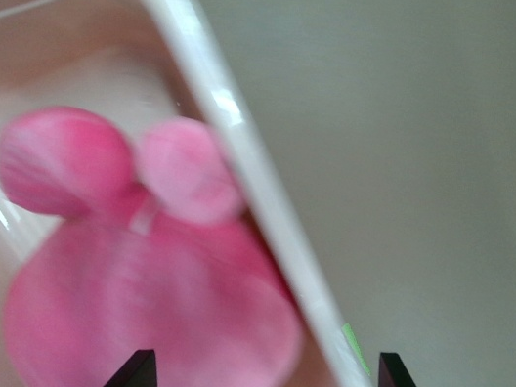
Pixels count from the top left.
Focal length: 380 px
What two moves in the plane perpendicular to the gripper's axis would put the TCP in line with the box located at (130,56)?
left 4.4 inches, up 6.7 inches

How much does the wrist need to advance for the fingertips to be even with the box?
5.3 inches

